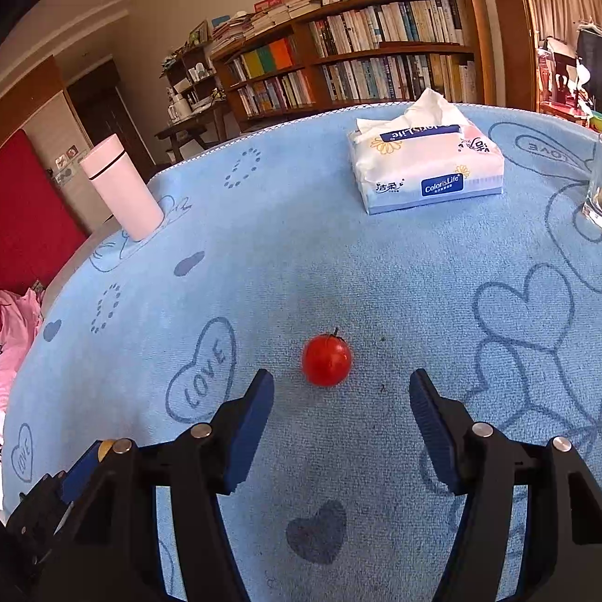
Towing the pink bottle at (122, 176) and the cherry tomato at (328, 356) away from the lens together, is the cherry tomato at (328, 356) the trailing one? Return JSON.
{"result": "yes"}
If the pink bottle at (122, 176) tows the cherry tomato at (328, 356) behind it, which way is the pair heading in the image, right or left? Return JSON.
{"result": "left"}
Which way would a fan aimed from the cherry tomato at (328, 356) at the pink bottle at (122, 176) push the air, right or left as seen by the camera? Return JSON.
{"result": "left"}
